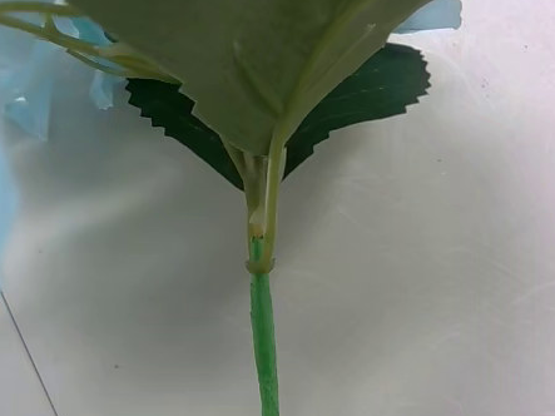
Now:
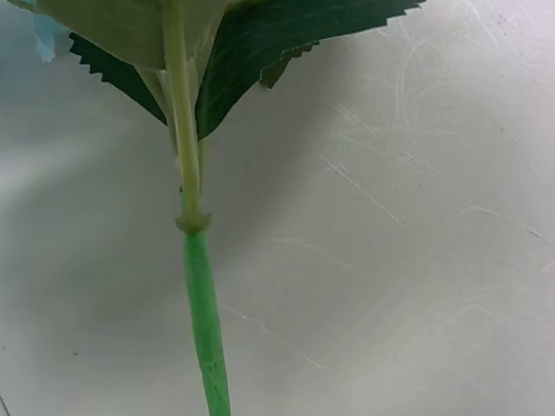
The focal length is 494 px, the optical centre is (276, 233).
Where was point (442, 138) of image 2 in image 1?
[432, 186]
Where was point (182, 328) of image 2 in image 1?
[209, 347]
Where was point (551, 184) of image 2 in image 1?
[522, 230]
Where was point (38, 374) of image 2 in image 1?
[85, 384]
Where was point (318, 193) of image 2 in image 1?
[327, 232]
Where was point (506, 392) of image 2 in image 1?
[478, 408]
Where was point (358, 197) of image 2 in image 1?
[360, 236]
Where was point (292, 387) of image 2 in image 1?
[301, 400]
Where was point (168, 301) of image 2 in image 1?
[198, 323]
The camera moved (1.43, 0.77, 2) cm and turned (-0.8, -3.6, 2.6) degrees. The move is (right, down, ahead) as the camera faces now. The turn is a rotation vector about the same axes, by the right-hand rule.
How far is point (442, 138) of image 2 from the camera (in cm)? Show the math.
Same point in image 1: (432, 186)
Lens distortion: small
Corrected for the turn = (432, 186) rotated by (0.8, 3.6, -2.6) degrees = (465, 170)
Parallax in y = 170 − 138 = 32 px
Pixels from centre = 170 − 233 = -63 px
Depth = (focal length × move down − pixels from centre × move ahead) / parallax = (494 × 0.77 − (-63) × 2) / 32 = (380.38 − (-126)) / 32 = 506.38 / 32 = 15.8 cm
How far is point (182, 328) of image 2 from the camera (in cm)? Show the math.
Same point in image 1: (209, 347)
Lens distortion: small
Corrected for the turn = (209, 347) rotated by (0.8, 3.6, -2.6) degrees = (246, 341)
Parallax in x = 246 − 182 = 64 px
Pixels from centre = 246 − 276 = -30 px
Depth = (focal length × move right − pixels from centre × move ahead) / parallax = (494 × 1.43 − (-30) × 2) / 64 = (706.42 − (-60)) / 64 = 766.42 / 64 = 12.0 cm
